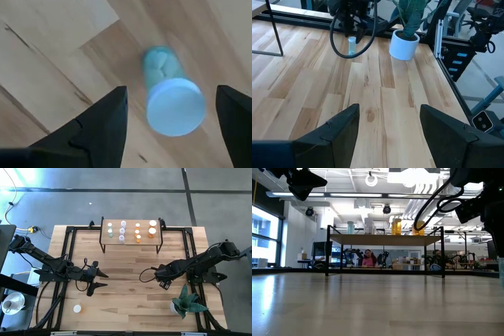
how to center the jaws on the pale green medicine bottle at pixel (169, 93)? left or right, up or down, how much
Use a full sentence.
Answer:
For a straight-on approach to the pale green medicine bottle at pixel (169, 93), shift the end effector 0.4 cm left and 1.2 cm up.
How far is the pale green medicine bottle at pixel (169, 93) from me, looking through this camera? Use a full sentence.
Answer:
In camera coordinates, the pale green medicine bottle at pixel (169, 93) has a depth of 8.8 cm.
